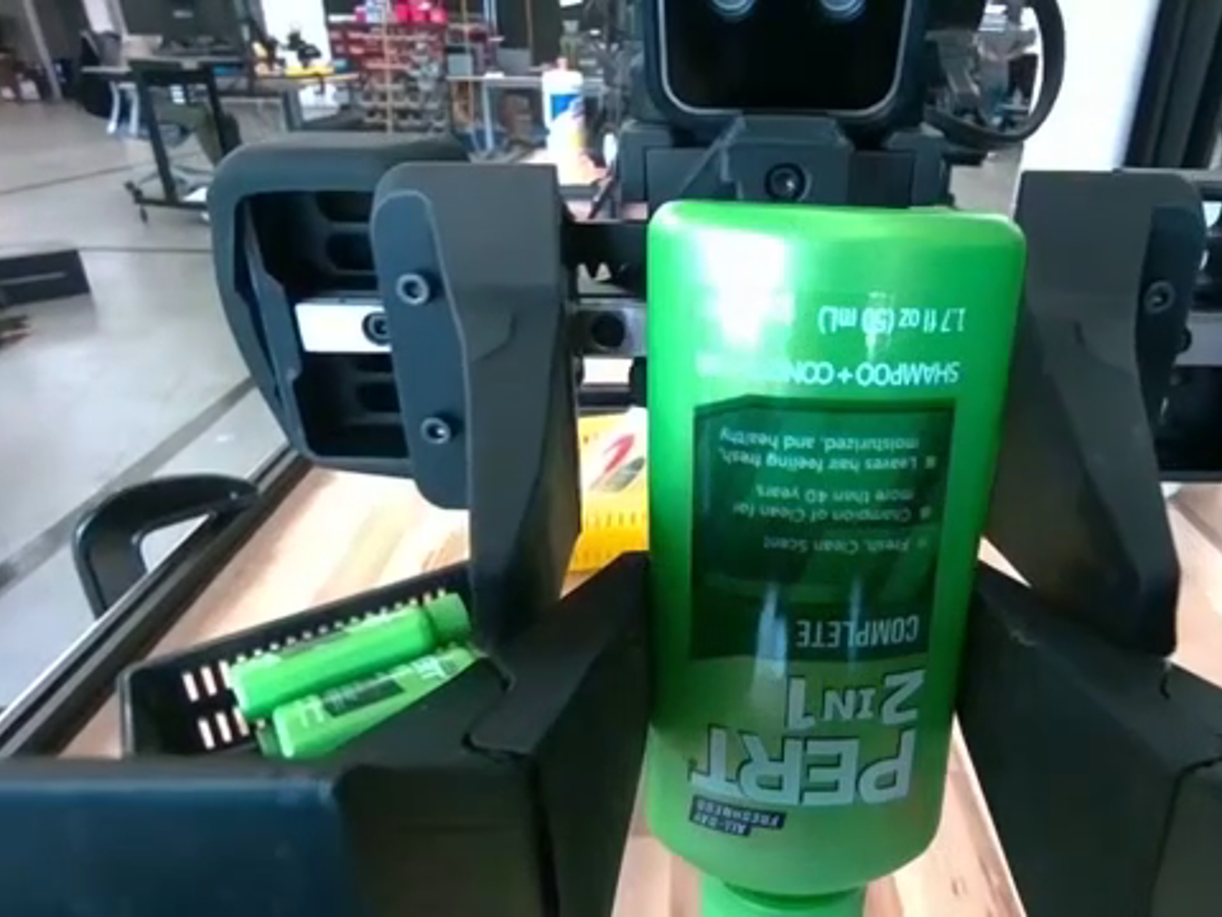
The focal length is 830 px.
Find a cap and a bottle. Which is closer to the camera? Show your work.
Cap: at (449, 612), depth: about 38.4 cm
Bottle: at (833, 309), depth: about 7.5 cm
Comparison: 7.5 < 38.4
Closer: bottle
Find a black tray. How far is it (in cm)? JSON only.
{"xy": [182, 717], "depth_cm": 35.0}
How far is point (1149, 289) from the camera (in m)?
0.130
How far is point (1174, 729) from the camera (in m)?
0.063
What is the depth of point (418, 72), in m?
4.802
